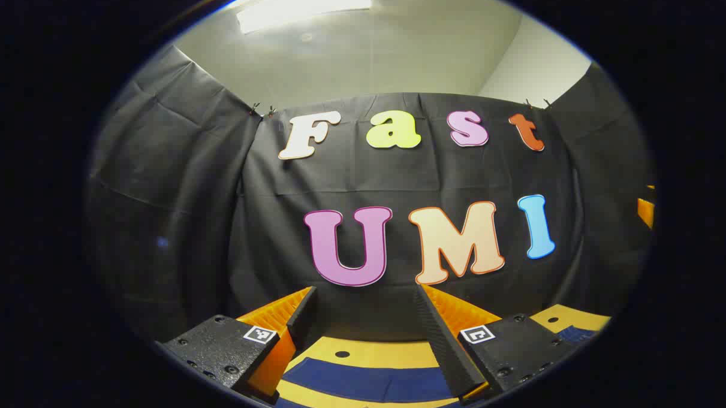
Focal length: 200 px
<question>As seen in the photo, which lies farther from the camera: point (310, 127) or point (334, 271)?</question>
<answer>point (310, 127)</answer>
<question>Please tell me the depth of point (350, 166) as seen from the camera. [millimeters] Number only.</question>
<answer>693</answer>
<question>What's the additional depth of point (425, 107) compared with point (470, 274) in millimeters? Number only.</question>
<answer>175</answer>
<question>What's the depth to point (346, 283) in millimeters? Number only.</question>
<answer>626</answer>
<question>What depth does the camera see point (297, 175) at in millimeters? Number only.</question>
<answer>693</answer>
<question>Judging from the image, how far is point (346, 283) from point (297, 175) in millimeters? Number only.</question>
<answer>488</answer>
